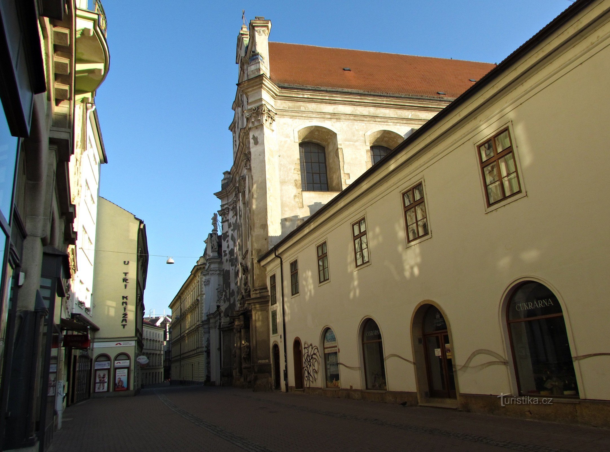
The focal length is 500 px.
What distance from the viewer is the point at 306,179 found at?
3162cm

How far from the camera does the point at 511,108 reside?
398 inches

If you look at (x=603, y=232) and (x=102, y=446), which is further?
(x=102, y=446)

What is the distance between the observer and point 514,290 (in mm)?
9828

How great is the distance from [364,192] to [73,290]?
47.7ft

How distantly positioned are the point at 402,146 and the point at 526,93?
167 inches

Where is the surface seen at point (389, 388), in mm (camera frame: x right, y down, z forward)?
(2397, 4568, 14180)

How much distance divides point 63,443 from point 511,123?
11.6 metres

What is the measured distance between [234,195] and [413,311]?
3326 centimetres

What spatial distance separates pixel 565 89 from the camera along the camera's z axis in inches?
352

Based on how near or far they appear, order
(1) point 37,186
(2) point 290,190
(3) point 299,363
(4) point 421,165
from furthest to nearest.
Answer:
(2) point 290,190, (3) point 299,363, (4) point 421,165, (1) point 37,186

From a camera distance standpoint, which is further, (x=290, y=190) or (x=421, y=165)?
(x=290, y=190)

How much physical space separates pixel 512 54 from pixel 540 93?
3.31 feet

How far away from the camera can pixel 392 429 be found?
952cm

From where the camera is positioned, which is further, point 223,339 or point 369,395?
point 223,339

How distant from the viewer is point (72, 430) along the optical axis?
1334 centimetres

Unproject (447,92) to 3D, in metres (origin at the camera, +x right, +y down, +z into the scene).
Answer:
(10.23, -9.53, 36.00)

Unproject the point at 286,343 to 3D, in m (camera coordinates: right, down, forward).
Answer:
(-0.90, 5.58, 23.91)

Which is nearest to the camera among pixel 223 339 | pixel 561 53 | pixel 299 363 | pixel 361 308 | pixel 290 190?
pixel 561 53

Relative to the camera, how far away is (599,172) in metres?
8.08

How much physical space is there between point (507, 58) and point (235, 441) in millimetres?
9074

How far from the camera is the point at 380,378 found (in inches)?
595

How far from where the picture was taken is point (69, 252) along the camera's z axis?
1797cm
